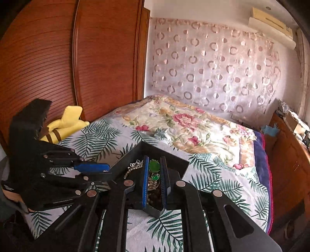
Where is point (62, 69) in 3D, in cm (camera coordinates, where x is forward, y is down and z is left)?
(56.8, -43.0, 64.8)

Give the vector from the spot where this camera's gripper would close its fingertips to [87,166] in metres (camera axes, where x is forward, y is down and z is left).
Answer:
(0.026, 0.018, 0.103)

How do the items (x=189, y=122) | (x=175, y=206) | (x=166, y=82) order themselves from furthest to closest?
(x=166, y=82)
(x=189, y=122)
(x=175, y=206)

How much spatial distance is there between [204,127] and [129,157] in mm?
918

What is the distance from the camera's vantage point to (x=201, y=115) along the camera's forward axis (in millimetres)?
1207

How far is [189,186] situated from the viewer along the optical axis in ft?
0.244

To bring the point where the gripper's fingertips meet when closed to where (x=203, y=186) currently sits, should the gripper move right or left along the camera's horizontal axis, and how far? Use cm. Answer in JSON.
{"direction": "right", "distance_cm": 11.8}

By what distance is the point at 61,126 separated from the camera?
0.512 meters

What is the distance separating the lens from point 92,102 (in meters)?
0.909

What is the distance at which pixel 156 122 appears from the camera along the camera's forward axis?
3.300 ft

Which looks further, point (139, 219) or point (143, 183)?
point (139, 219)

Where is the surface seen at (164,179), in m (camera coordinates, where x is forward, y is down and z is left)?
(0.086, 0.038, -0.008)

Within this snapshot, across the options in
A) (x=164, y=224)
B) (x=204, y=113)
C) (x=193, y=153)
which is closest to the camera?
(x=164, y=224)

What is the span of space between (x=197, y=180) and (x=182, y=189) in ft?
0.745

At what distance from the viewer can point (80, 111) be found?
1.926 ft

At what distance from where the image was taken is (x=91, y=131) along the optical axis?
1.308ft

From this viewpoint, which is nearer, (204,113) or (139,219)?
(139,219)

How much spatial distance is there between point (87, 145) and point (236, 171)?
769mm

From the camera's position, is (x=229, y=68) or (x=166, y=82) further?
(x=166, y=82)

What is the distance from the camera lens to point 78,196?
3.98 inches

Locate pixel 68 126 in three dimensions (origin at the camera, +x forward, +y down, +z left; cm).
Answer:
(54.8, -2.8, 48.6)

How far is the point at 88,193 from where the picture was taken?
0.064 metres

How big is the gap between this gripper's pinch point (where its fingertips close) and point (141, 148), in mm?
166

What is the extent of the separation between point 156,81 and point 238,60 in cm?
155.7

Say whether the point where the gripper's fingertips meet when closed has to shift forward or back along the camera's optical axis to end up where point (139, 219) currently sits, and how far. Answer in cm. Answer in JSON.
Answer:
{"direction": "forward", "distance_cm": 5.2}

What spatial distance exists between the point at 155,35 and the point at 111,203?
7.884 ft

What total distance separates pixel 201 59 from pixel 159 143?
5.957 ft
